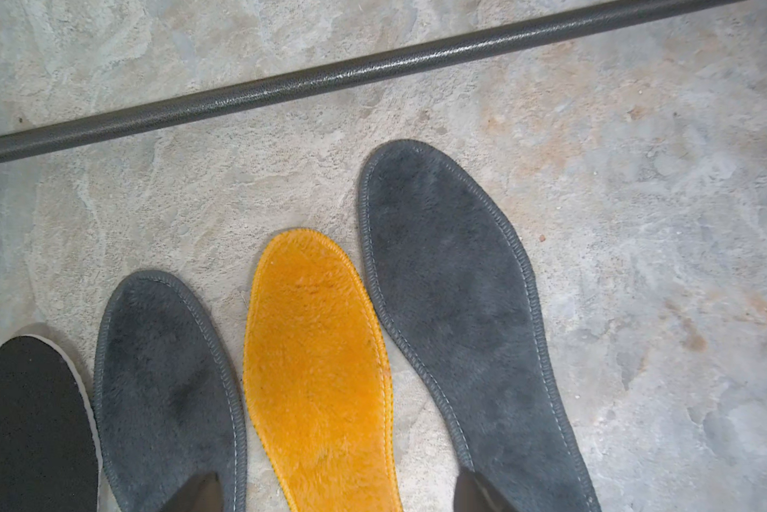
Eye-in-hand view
**Question:** Which way, and how far, should the hand shift sideways to be centered on the orange-yellow insole @ column 316, row 366 (cm)? Just the number. Use signs: + is right.
**Answer:** -1.3

**Question:** how far is the orange-yellow insole @ column 316, row 366 in front of gripper along the direction its pointing
[cm] Just the number.
**Answer:** 9.5

